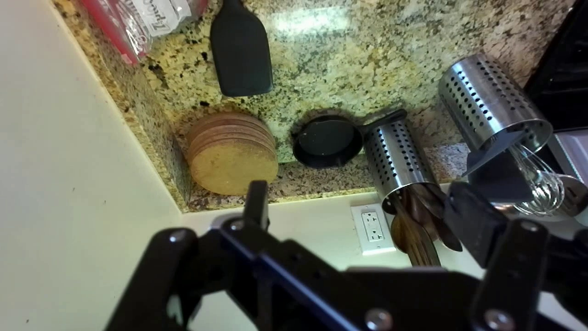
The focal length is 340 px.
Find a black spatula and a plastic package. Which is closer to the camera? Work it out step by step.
Black spatula: pixel (237, 30), depth ≈ 52.5 cm
Plastic package: pixel (133, 21), depth ≈ 42.9 cm
Compare the depths: 42.9 < 52.5
Answer: plastic package
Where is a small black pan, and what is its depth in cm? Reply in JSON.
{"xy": [329, 138], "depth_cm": 73.8}
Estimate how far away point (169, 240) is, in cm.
10.4
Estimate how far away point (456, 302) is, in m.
0.08
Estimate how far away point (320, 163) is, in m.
0.78
